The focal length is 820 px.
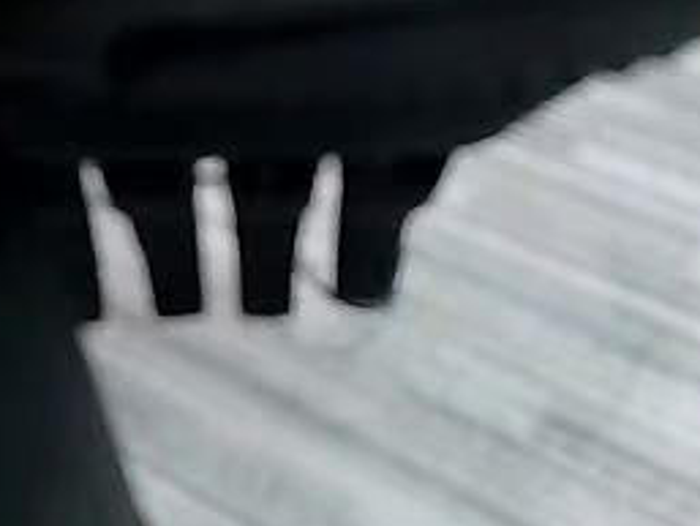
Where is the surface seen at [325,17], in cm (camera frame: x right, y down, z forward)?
(-0.2, -1.8, 6.2)

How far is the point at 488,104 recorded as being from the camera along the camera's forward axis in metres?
0.07

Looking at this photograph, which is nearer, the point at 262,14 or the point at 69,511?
the point at 262,14

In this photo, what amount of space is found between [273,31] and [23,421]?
0.05m

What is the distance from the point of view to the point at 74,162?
77mm

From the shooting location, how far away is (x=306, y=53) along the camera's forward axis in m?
0.07

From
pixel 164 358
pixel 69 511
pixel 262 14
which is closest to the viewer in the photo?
pixel 262 14

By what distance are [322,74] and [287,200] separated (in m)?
0.05

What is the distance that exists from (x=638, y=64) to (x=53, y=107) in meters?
0.05

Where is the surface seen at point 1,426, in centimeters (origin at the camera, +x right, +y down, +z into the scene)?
(-3.7, 1.7, 8.2)

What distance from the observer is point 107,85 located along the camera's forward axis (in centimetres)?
6.7

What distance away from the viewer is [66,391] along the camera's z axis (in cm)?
9.1

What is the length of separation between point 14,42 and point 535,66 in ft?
0.13

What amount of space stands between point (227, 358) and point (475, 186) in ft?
0.72

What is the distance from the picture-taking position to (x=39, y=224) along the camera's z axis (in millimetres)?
87

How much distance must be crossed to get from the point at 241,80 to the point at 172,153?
1.3 centimetres

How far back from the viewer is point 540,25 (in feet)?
0.22

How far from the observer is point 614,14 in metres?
0.07

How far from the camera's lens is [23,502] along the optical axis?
0.08 meters

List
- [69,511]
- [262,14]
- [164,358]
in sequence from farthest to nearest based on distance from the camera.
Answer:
[164,358] > [69,511] > [262,14]

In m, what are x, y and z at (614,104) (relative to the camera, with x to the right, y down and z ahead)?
(0.189, -0.113, 0.629)
